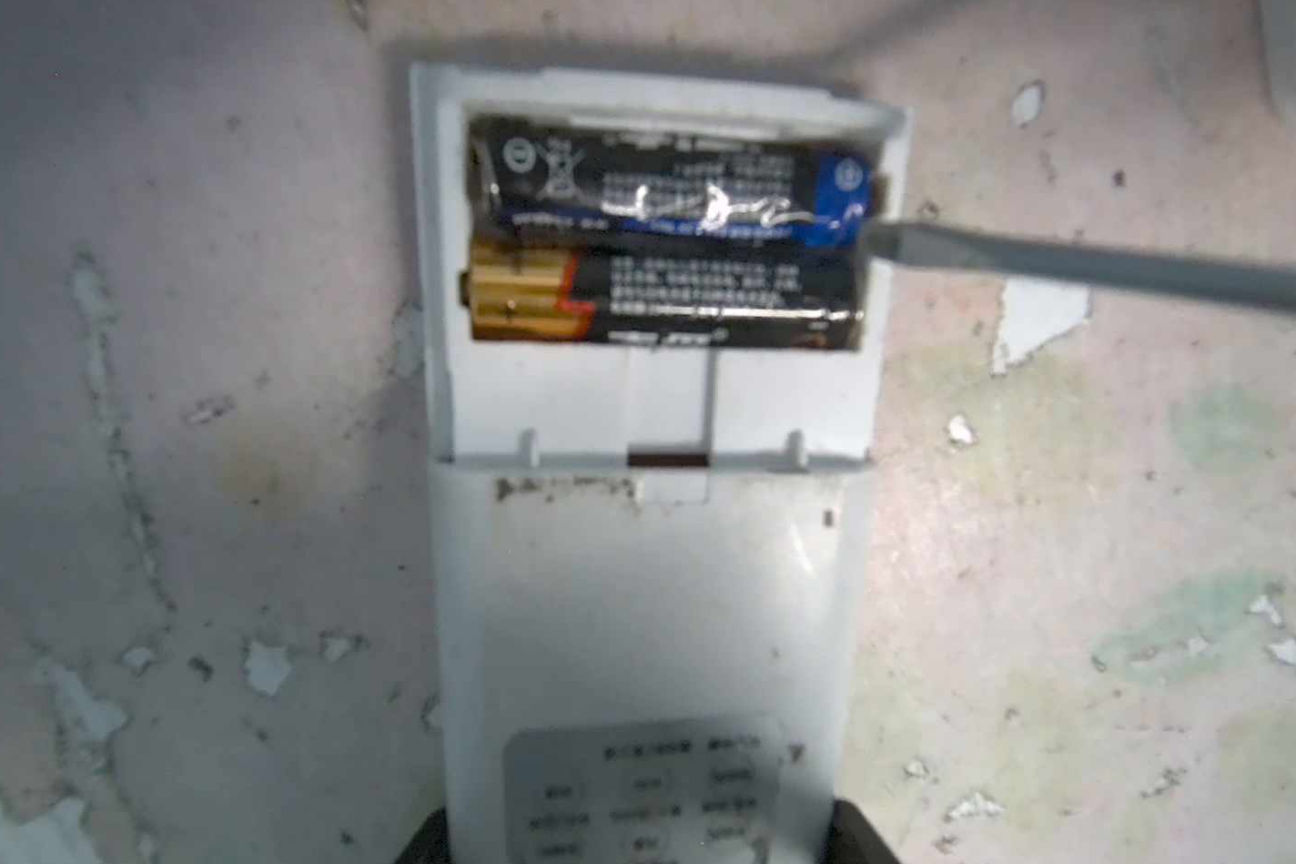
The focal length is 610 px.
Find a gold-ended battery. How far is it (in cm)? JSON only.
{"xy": [681, 295], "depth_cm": 6.4}
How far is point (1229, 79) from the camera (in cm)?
8.2
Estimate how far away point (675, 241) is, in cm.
6.3
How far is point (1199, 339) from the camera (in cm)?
9.2
